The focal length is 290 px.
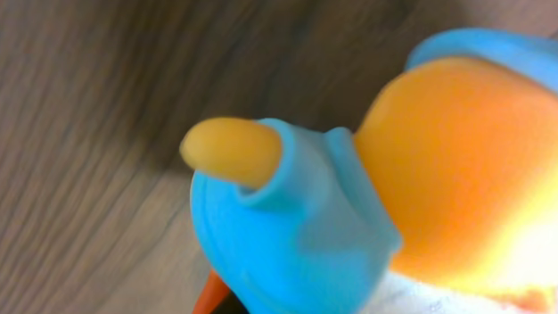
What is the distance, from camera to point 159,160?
0.359 ft

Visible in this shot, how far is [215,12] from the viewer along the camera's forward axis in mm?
90

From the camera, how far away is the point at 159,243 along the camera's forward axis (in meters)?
0.123

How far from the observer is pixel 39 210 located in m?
0.121

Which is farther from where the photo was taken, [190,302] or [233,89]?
[190,302]

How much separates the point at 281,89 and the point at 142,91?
49 millimetres

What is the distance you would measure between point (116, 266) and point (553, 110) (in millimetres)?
163

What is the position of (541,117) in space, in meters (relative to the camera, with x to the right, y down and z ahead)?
(0.062, -0.009, 0.068)

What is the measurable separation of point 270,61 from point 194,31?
1.03 inches

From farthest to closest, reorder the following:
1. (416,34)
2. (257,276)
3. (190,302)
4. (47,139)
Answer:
(190,302)
(47,139)
(416,34)
(257,276)

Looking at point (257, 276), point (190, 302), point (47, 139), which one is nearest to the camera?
point (257, 276)

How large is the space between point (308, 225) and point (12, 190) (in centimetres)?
12.8

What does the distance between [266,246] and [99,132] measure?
8.0 cm

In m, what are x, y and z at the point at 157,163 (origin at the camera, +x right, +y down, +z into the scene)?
(-0.046, 0.003, 0.110)

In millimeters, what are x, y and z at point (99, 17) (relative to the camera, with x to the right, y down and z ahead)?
(-58, -45, 92)

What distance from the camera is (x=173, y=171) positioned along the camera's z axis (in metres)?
0.111

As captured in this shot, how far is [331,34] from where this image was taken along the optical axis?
9.0 centimetres

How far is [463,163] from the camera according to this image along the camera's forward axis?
73mm

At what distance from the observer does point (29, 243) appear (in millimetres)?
128

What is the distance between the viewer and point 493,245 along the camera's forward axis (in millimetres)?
74

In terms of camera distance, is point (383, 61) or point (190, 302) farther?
point (190, 302)

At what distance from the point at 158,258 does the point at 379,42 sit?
12.2 centimetres

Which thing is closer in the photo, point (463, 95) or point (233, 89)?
point (463, 95)
